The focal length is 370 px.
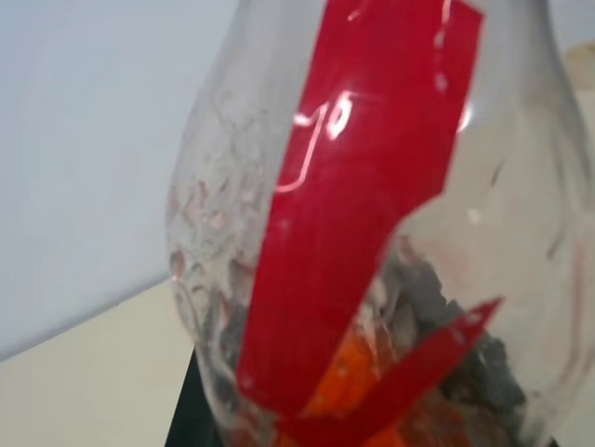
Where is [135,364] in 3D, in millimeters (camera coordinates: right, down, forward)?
(-157, 135, 350)

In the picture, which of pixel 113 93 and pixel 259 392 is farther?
pixel 113 93

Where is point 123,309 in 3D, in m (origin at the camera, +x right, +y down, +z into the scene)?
(-0.210, 0.101, 0.435)

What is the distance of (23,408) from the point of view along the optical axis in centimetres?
34.9

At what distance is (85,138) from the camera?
1.358ft

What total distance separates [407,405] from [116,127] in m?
0.433

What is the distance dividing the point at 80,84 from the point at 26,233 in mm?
183

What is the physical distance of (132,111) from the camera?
426 millimetres

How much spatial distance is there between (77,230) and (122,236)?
51mm

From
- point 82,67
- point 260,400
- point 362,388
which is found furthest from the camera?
point 82,67

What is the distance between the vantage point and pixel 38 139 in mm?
394

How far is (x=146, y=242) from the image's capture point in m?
0.482

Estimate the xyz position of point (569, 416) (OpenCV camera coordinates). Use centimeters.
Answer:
(15.9, 11.2, 21.2)

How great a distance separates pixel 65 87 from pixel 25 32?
0.186ft

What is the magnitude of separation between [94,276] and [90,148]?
0.163 meters

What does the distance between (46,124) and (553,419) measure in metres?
0.506

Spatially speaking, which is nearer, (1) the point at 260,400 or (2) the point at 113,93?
(1) the point at 260,400

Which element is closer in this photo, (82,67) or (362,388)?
(362,388)

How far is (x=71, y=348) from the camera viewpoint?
40.5 centimetres

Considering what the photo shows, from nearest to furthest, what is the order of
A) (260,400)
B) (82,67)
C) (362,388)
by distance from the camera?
(260,400)
(362,388)
(82,67)

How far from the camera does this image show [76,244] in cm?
44.7

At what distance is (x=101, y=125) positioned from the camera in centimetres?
41.7

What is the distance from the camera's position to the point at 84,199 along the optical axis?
43.5 centimetres
